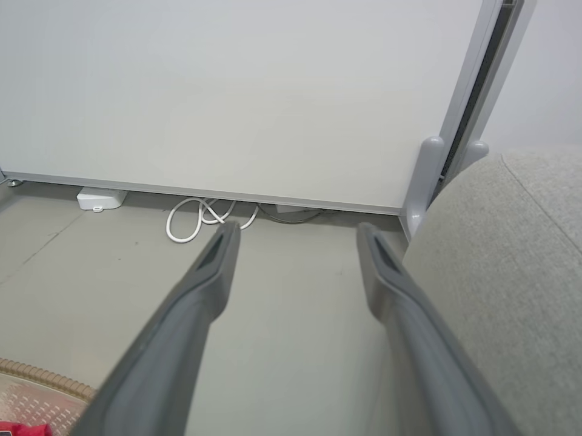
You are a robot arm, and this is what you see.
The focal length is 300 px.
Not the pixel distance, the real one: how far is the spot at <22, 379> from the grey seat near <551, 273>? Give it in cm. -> Best guess: 42.4 cm.
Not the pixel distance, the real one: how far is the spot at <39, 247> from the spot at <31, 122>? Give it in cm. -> Best guess: 25.6 cm.
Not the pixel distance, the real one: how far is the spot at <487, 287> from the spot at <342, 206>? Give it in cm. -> Best guess: 45.0 cm.
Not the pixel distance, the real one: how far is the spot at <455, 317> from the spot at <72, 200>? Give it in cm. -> Best guess: 84.6 cm.
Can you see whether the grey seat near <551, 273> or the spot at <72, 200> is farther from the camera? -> That's the spot at <72, 200>.
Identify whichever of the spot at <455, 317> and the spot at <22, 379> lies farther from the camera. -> The spot at <22, 379>, I'd say.
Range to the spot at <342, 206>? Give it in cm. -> About 63.5 cm.
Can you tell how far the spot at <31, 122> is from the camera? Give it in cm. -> 59.6 cm, roughly.
